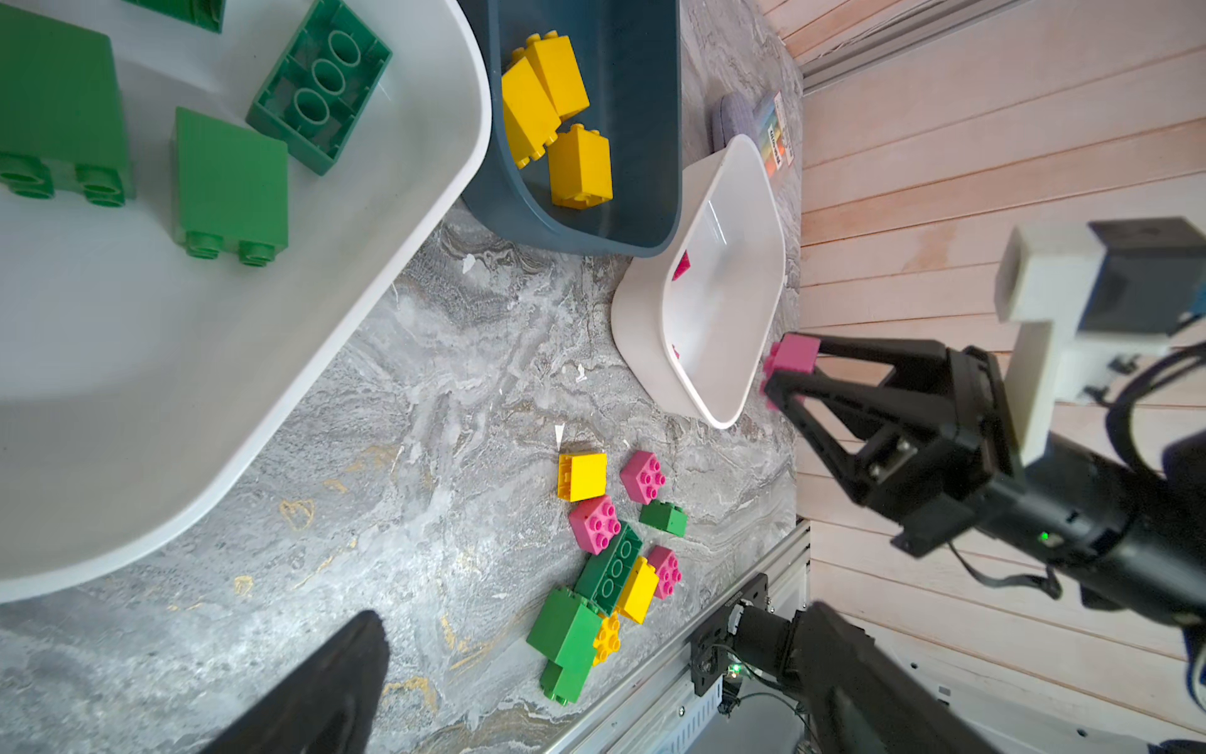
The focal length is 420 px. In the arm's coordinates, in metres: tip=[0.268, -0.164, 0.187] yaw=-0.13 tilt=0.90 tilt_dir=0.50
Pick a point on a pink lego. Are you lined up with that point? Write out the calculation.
Pink lego: pixel (592, 519)
Spot straight below the gripper: (339, 501)
Error right in the picture ≈ 0.170 m
Error up in the picture ≈ -0.039 m
Picture right, in the arm's axes = (cos(yaw), sin(yaw)) = (cos(-0.13), sin(-0.13)) = (0.992, -0.130)
Picture up, in the arm's axes = (-sin(yaw), cos(yaw)) = (0.130, 0.992)
Move = error right * picture right + error up * picture up = 0.170 * (0.992, -0.130) + (-0.039) * (0.130, 0.992) = (0.164, -0.061) m
Target = tip + move = (0.268, -0.164) + (0.164, -0.061) = (0.432, -0.225) m
Distance to move = sqrt(0.164^2 + (-0.061)^2) = 0.175 m
Lined up (within 0.02 m)? 0.175 >= 0.02, so no
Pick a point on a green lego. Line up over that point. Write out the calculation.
Green lego: pixel (307, 105)
Spot straight below the gripper: (339, 501)
Error right in the picture ≈ -0.022 m
Error up in the picture ≈ 0.168 m
Picture right, in the arm's axes = (cos(yaw), sin(yaw)) = (cos(-0.13), sin(-0.13)) = (0.992, -0.130)
Picture up, in the arm's axes = (-sin(yaw), cos(yaw)) = (0.130, 0.992)
Move = error right * picture right + error up * picture up = -0.022 * (0.992, -0.130) + 0.168 * (0.130, 0.992) = (0.000, 0.170) m
Target = tip + move = (0.268, -0.164) + (0.000, 0.170) = (0.268, 0.006) m
Distance to move = sqrt(0.000^2 + 0.170^2) = 0.170 m
Lined up already (within 0.02 m)? 0.170 >= 0.02, so no
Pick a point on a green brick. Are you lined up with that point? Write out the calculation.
Green brick: pixel (232, 166)
Spot straight below the gripper: (339, 501)
Error right in the picture ≈ -0.047 m
Error up in the picture ≈ 0.128 m
Picture right, in the arm's axes = (cos(yaw), sin(yaw)) = (cos(-0.13), sin(-0.13)) = (0.992, -0.130)
Picture up, in the arm's axes = (-sin(yaw), cos(yaw)) = (0.130, 0.992)
Move = error right * picture right + error up * picture up = -0.047 * (0.992, -0.130) + 0.128 * (0.130, 0.992) = (-0.030, 0.133) m
Target = tip + move = (0.268, -0.164) + (-0.030, 0.133) = (0.238, -0.031) m
Distance to move = sqrt((-0.030)^2 + 0.133^2) = 0.136 m
Lined up (within 0.02 m)? 0.136 >= 0.02, so no
